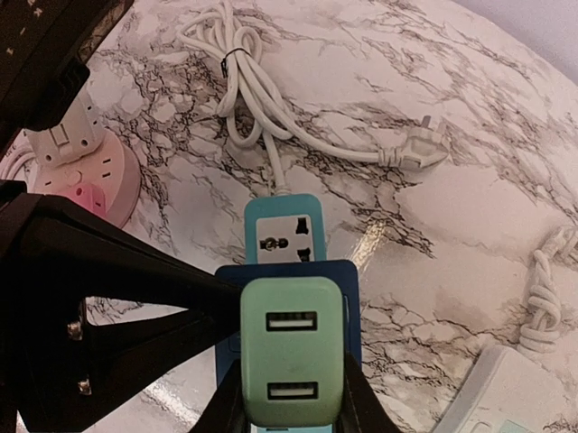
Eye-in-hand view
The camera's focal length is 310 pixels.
* **depth at the point at (395, 228) (inches):** 8.5
* **the point at (300, 24) depth value (inches):** 11.2
* **the point at (90, 192) depth (from camera) (inches):** 7.5
* **more remote of the point at (315, 76) and the point at (288, 409):** point at (315, 76)
* **farther from viewpoint the point at (423, 39) vs the point at (427, 418):** point at (423, 39)
